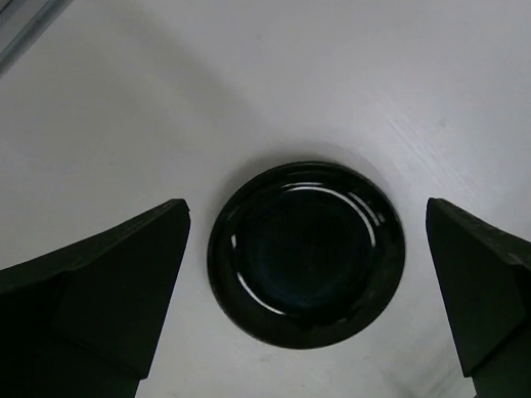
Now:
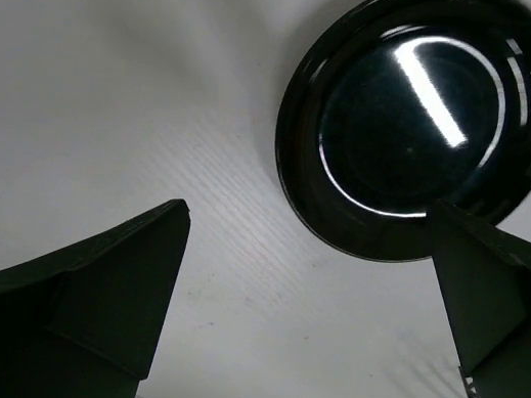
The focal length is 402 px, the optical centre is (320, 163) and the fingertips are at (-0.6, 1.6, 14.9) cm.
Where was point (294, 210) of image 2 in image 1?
[230, 319]
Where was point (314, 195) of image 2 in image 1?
[242, 308]
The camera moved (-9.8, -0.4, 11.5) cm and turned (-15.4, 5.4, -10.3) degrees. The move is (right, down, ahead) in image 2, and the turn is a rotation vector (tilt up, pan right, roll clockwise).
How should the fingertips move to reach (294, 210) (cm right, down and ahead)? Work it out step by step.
Match in image 1: (230, 319)
Lens distortion: small
Without the rotation = (230, 319) rotated by (15.4, -5.4, 10.3) degrees = (179, 186)
Shift in x = 179 - 294 = -115 px
Pixels from centre = 179 - 320 = -141 px
Depth = (focal length * move right - pixels from centre * move ahead) / shift = (402 * (-9.8) - (-141) * 11.5) / (-115) = (-3939.6 - (-1621.5)) / (-115) = -2318.1 / (-115) = 20.2 cm
Right of the camera = (x - centre x) * depth / focal length = (294 - 320) * 20.2 / 402 = -1.3 cm
Down from the camera = (y - centre y) * depth / focal length = (210 - 163) * 20.2 / 402 = 2.4 cm
From the fingertips = (right, down, depth) - fingertips = (-1.3, 2.4, 20.2) - (-0.6, 1.6, 14.9) = (-0.7, 0.8, 5.3) cm
Is that point where the fingertips would close? no
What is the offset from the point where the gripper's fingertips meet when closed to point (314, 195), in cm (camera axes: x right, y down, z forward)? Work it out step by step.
Match in image 1: (242, 308)
Lens distortion: small
Without the rotation = (242, 308) rotated by (15.4, -5.4, 10.3) degrees = (192, 178)
Shift in x = 192 - 314 = -122 px
Pixels from centre = 192 - 320 = -128 px
Depth = (focal length * move right - pixels from centre * move ahead) / shift = (402 * (-9.8) - (-128) * 11.5) / (-122) = (-3939.6 - (-1472)) / (-122) = -2467.6 / (-122) = 20.2 cm
Right of the camera = (x - centre x) * depth / focal length = (314 - 320) * 20.2 / 402 = -0.3 cm
Down from the camera = (y - centre y) * depth / focal length = (195 - 163) * 20.2 / 402 = 1.6 cm
From the fingertips = (right, down, depth) - fingertips = (-0.3, 1.6, 20.2) - (-0.6, 1.6, 14.9) = (0.3, 0.0, 5.3) cm
Is that point where the fingertips would close? no
